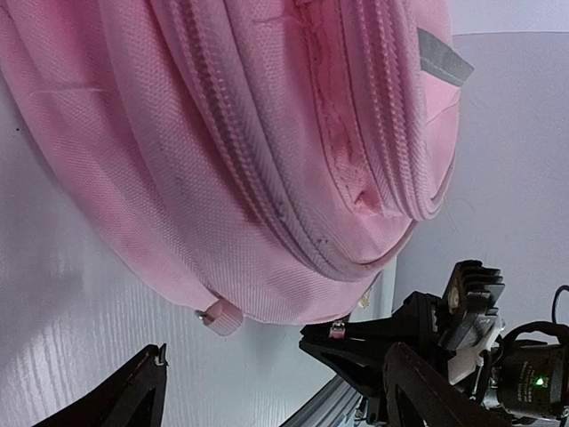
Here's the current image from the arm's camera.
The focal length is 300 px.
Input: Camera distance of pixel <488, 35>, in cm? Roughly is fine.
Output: about 58 centimeters
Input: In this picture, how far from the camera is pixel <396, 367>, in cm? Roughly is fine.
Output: about 8 centimeters
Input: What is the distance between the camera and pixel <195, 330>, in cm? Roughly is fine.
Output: about 17 centimeters
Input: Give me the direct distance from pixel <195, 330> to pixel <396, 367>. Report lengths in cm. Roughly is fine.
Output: about 13 centimeters
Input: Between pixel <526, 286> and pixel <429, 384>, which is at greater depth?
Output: pixel <526, 286>
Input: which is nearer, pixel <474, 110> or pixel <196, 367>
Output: pixel <196, 367>
